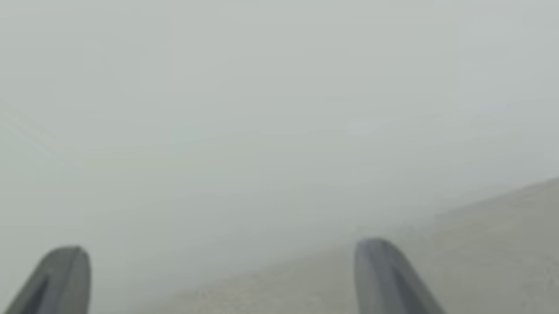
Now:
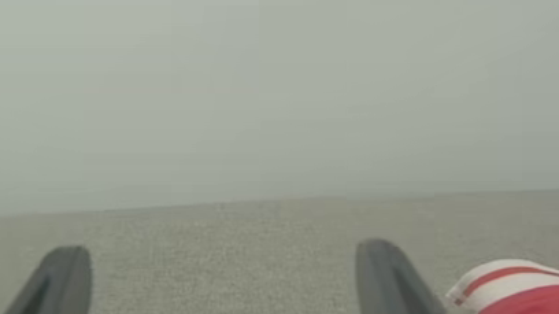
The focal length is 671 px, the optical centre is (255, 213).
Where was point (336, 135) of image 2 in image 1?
[48, 239]
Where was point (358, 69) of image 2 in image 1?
[53, 164]
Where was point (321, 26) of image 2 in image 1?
out of view
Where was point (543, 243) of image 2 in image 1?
out of view
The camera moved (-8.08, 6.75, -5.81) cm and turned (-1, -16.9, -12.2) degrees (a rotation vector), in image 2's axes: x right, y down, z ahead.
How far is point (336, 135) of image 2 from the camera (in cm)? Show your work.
Match in image 1: (48, 239)
Lens distortion: small
With the camera's turn undone = (48, 239) rotated by (1, 16.9, 12.2) degrees = (251, 205)
Parallax in x = 251 − 336 = -85 px
Pixels from centre = 251 − 255 = -4 px
Depth = (focal length × move right − pixels from centre × move ahead) / parallax = (671 × (-8.08) − (-4) × (-5.81)) / (-85) = (-5421.68 − 23.24) / (-85) = -5444.92 / (-85) = 64.1 cm
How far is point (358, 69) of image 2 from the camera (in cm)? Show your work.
Match in image 1: (53, 164)
Lens distortion: small
With the camera's turn undone = (53, 164) rotated by (1, 16.9, 12.2) degrees = (270, 135)
Parallax in x = 270 − 358 = -88 px
Pixels from centre = 270 − 255 = 15 px
Depth = (focal length × move right − pixels from centre × move ahead) / parallax = (671 × (-8.08) − 15 × (-5.81)) / (-88) = (-5421.68 − (-87.15)) / (-88) = -5334.53 / (-88) = 60.6 cm
